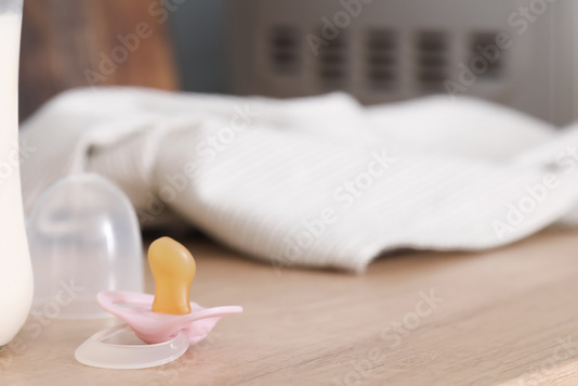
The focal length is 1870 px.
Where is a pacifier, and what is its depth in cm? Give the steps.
Position in the image: (152, 316)
Endpoints: (100, 368), (195, 268)
Size in pixels = √((195 − 100)² + (368 − 268)²) = 138 px
Actual size ≈ 4.5 cm
Distance = focal length × actual size / size in pixels = 1870 × 4.5 / 138 = 61.0 cm
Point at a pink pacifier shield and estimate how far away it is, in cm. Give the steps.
Position in the image: (161, 321)
Endpoints: (96, 303), (240, 312)
Size in pixels = √((240 − 96)² + (312 − 303)²) = 144 px
Actual size ≈ 4.6 cm
Distance = focal length × actual size / size in pixels = 1870 × 4.6 / 144 = 59.7 cm
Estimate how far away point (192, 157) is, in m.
0.768
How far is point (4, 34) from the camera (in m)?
0.595
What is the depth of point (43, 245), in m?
0.691
